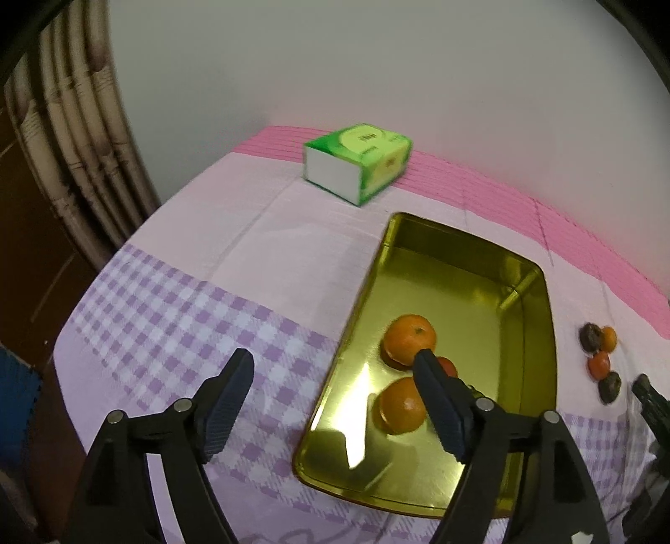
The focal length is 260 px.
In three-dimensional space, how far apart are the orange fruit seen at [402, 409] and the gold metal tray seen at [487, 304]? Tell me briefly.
My estimate is 6.0 inches.
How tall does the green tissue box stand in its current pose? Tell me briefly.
I'd say 2.5 inches.
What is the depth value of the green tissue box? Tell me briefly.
10.7 inches, roughly.
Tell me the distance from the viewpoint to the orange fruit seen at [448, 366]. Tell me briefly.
Maybe 6.7 inches.
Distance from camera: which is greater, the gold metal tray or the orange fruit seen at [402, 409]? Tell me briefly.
My answer is the gold metal tray.
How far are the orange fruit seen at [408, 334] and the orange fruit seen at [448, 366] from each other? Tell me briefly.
Around 1.6 inches.
